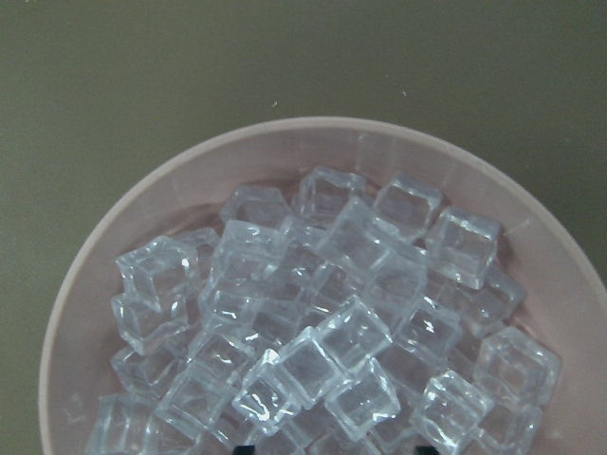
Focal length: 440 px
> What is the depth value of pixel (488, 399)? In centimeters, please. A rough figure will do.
18 centimeters.
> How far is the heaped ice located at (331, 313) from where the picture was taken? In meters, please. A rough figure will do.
0.19 meters.
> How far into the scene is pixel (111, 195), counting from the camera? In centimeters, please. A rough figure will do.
26 centimeters.
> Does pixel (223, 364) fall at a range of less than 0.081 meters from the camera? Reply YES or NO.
NO.
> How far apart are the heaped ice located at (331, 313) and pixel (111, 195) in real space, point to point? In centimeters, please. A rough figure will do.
15 centimeters.
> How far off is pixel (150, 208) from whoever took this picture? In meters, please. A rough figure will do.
0.17 meters.
